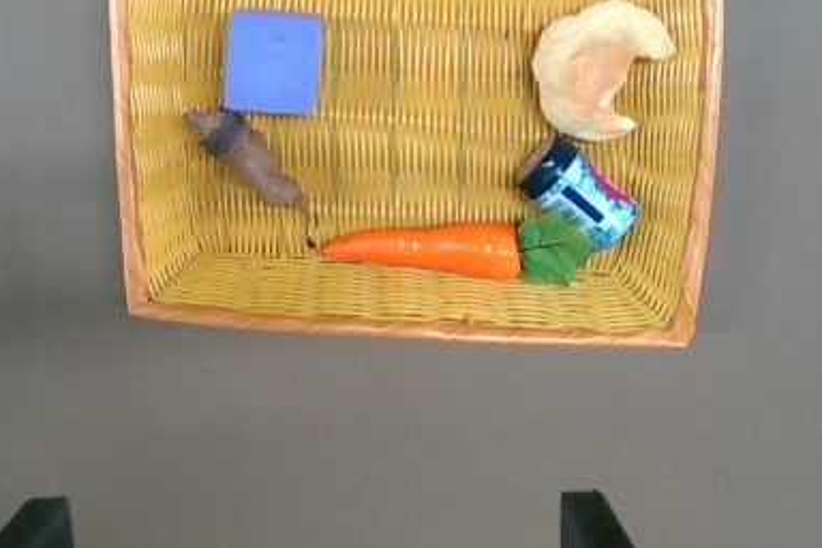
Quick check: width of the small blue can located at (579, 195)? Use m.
0.038 m
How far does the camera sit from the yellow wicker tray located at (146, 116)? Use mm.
560 mm
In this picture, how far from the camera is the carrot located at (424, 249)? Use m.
0.598 m
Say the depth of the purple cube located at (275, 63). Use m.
0.538 m
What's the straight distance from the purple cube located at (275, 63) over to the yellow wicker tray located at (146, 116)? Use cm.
9.8 cm
